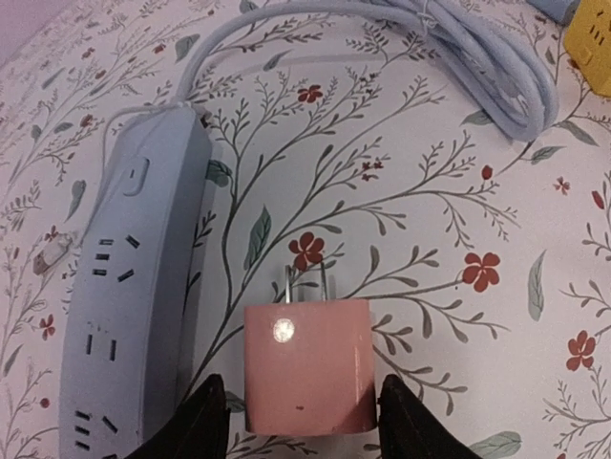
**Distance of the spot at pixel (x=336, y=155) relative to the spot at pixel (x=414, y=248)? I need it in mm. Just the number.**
56

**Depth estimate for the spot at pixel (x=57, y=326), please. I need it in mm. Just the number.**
133

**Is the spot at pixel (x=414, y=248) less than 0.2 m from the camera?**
Yes

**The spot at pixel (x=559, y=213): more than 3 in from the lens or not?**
Yes

